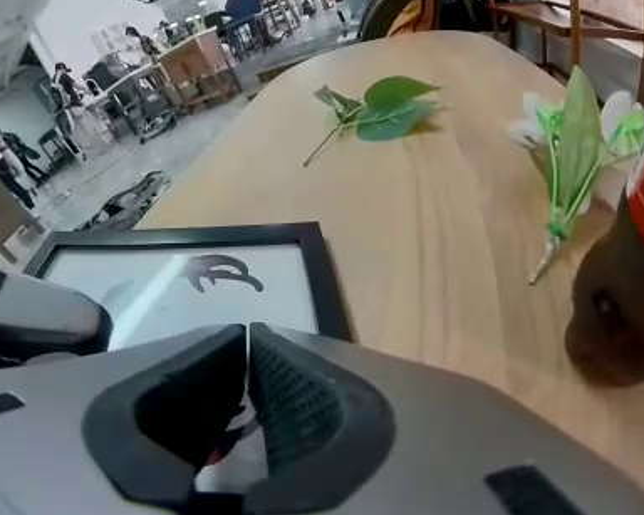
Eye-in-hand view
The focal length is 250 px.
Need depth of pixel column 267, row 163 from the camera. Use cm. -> about 26.1 cm
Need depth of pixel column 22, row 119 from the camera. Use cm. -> about 200.7 cm
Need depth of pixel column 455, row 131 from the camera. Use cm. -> about 21.7 cm
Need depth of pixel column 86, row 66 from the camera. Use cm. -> about 223.5 cm
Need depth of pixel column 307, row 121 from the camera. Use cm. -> about 30.6 cm
